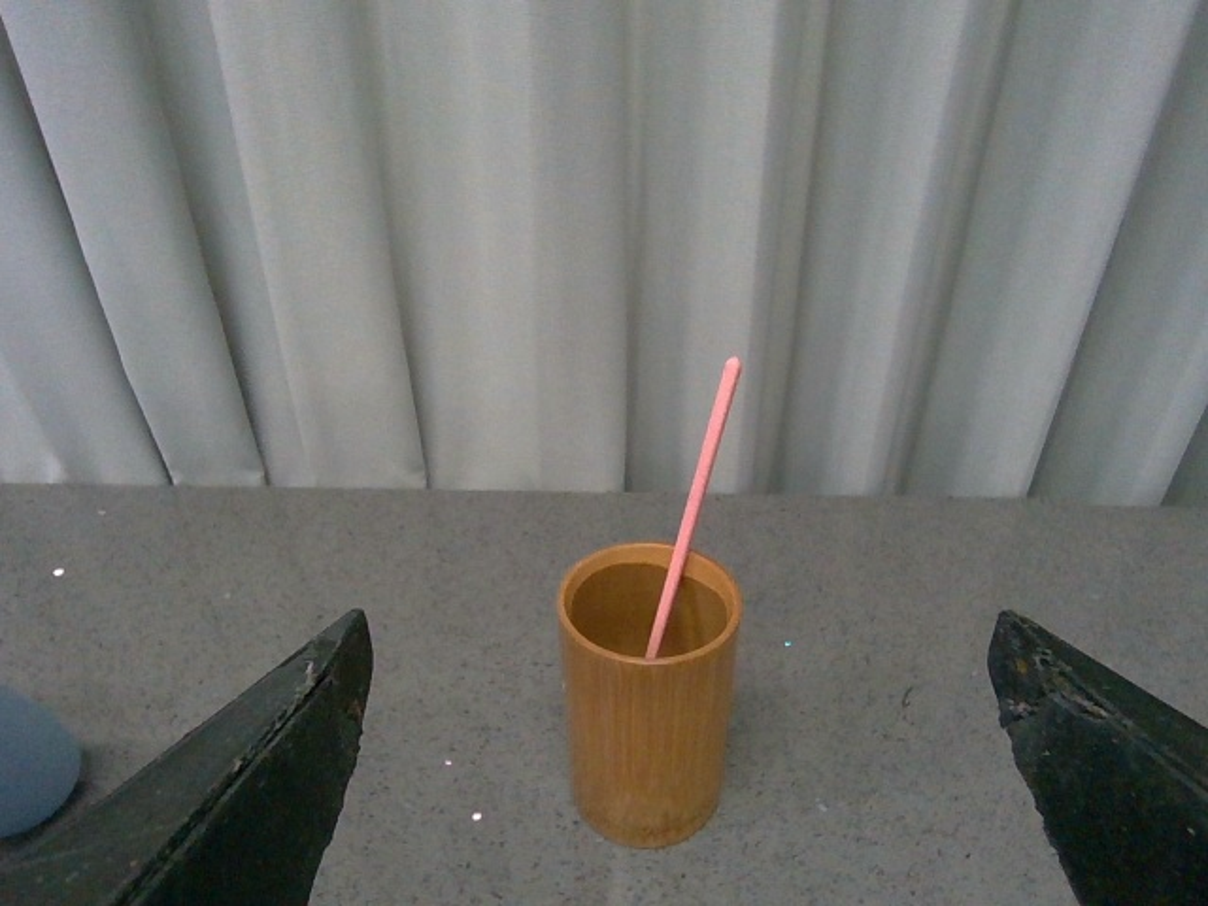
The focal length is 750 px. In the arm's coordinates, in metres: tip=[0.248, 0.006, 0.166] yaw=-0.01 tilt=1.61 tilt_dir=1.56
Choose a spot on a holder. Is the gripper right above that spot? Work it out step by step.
Holder: pixel (646, 708)
Going straight down, the gripper lands: below the picture
Error right in the picture ~ 0.004 m
Error up in the picture ~ 0.155 m
Picture right, in the arm's axes = (cos(yaw), sin(yaw)) = (cos(-0.01), sin(-0.01)) = (1.000, -0.010)
Picture up, in the arm's axes = (-sin(yaw), cos(yaw)) = (0.010, 1.000)
Move = error right * picture right + error up * picture up = 0.004 * (1.000, -0.010) + 0.155 * (0.010, 1.000) = (0.006, 0.155) m
New position = tip + move = (0.248, 0.006) + (0.006, 0.155) = (0.254, 0.161) m
Length of the move = sqrt(0.006**2 + 0.155**2) = 0.155 m
Lined up (within 0.02 m)? 0.155 >= 0.02, so no
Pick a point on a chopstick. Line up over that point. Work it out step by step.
Chopstick: pixel (693, 506)
Going straight down, the gripper lands: below the picture
Error right in the picture ~ 0.031 m
Error up in the picture ~ 0.227 m
Picture right, in the arm's axes = (cos(yaw), sin(yaw)) = (cos(-0.01), sin(-0.01)) = (1.000, -0.010)
Picture up, in the arm's axes = (-sin(yaw), cos(yaw)) = (0.010, 1.000)
Move = error right * picture right + error up * picture up = 0.031 * (1.000, -0.010) + 0.227 * (0.010, 1.000) = (0.033, 0.227) m
New position = tip + move = (0.248, 0.006) + (0.033, 0.227) = (0.281, 0.233) m
Length of the move = sqrt(0.033**2 + 0.227**2) = 0.229 m
Lined up before moving (within 0.02 m)? 0.229 >= 0.02, so no
